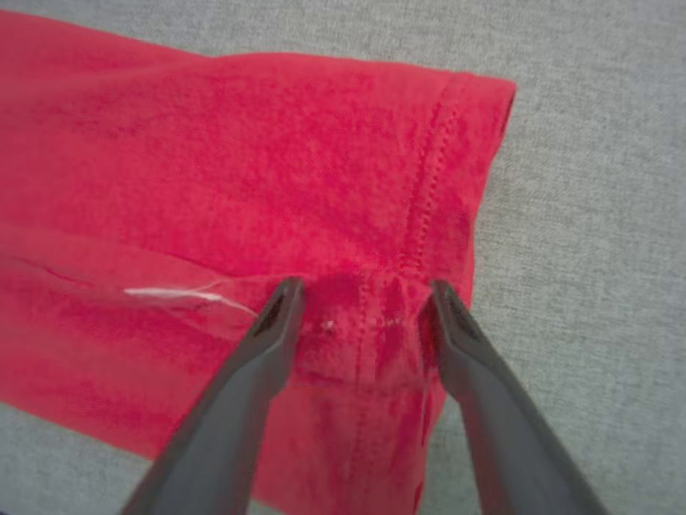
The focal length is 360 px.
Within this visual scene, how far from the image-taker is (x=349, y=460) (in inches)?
4.19

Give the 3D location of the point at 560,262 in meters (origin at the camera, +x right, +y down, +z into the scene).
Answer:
(0.067, 0.002, 0.107)

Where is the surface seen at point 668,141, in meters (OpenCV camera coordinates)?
(0.105, -0.037, 0.109)

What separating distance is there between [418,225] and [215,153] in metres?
0.07

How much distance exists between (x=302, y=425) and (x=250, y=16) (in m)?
0.14

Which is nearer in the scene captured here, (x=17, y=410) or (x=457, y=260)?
(x=457, y=260)

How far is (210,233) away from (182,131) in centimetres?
3.5

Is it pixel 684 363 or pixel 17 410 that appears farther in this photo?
pixel 17 410

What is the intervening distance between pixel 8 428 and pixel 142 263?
0.09 meters

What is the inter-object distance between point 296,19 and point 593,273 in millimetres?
132

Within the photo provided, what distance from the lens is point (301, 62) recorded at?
108 mm

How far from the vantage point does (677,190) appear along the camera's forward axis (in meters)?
0.11

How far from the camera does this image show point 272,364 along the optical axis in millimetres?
80

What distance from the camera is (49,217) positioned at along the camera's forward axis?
0.401 feet

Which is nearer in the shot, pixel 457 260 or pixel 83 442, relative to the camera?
pixel 457 260

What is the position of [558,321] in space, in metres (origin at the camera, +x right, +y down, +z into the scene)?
(0.065, 0.019, 0.106)

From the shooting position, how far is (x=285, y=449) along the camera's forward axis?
0.364ft

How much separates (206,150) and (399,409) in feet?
0.33

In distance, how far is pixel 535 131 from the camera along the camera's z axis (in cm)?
11.3

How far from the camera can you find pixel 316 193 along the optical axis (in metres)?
0.11

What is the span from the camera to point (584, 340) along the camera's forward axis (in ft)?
0.34
